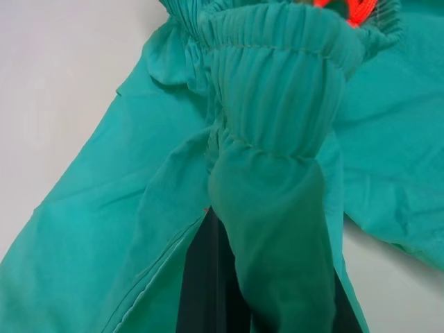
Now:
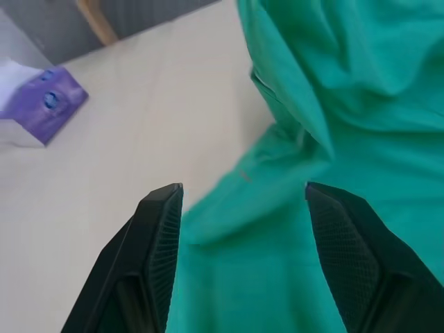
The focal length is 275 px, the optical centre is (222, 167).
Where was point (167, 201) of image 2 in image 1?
on the gripper
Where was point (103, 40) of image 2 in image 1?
out of view
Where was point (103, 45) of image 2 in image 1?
out of view
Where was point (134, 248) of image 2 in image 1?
on the gripper
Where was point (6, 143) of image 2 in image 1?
out of view
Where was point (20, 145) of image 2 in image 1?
out of view
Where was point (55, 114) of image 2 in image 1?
out of view
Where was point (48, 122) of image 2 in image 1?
out of view
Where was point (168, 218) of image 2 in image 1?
on the gripper
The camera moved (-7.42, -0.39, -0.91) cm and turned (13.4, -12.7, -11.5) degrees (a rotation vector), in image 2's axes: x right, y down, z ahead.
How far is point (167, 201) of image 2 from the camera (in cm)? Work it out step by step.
In image 1: it moves with the camera, so can't triangulate
Depth ≈ 8.1 cm
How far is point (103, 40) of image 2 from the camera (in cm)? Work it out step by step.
In image 1: out of view, so can't triangulate
Depth ≈ 55.9 cm
